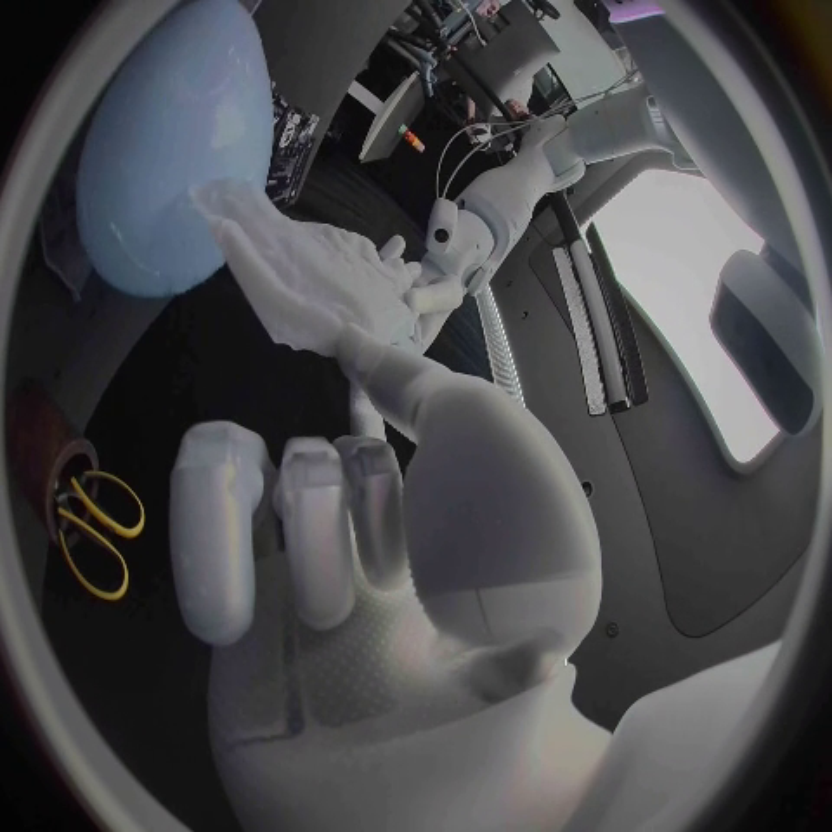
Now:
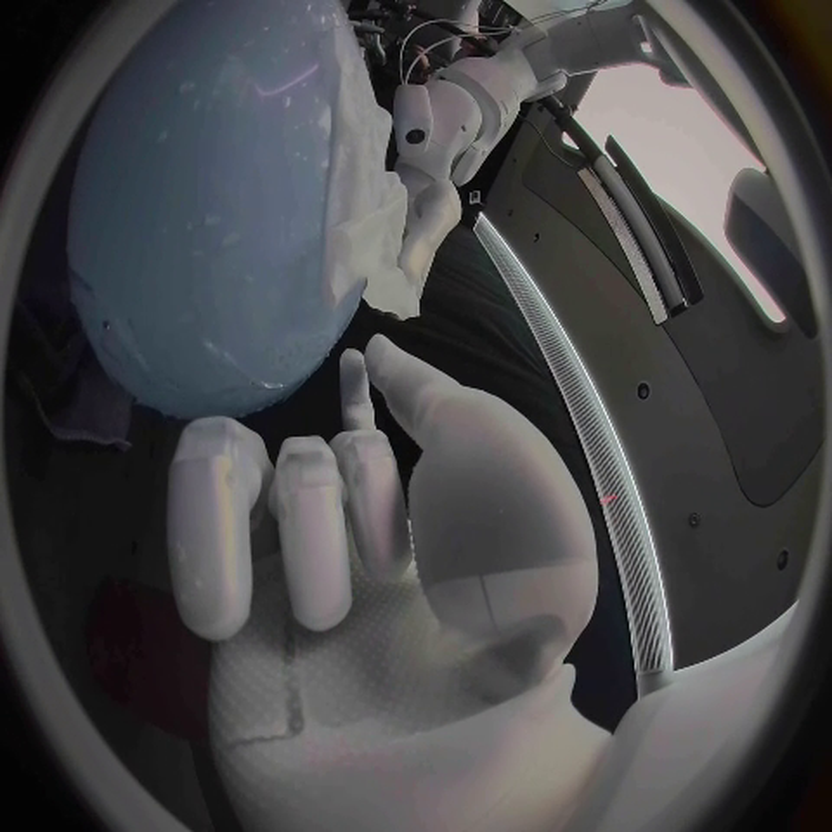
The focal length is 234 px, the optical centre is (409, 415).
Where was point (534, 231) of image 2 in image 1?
[525, 308]
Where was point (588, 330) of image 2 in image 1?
[548, 416]
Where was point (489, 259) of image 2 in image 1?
[478, 317]
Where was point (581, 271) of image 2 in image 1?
[556, 359]
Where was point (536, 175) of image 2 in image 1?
[542, 259]
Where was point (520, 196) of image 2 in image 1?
[523, 272]
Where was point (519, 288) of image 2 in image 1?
[496, 354]
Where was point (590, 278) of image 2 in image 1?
[563, 368]
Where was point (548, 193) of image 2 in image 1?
[548, 278]
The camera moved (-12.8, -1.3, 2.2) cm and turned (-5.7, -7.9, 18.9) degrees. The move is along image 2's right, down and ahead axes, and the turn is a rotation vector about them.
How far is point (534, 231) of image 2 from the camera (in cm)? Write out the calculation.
Match in image 1: (525, 308)
Lens distortion: too large to triangulate
Depth by eye ≈ 160.7 cm
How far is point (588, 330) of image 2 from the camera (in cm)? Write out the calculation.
Match in image 1: (548, 416)
Lens distortion: too large to triangulate
Depth by eye ≈ 124.3 cm
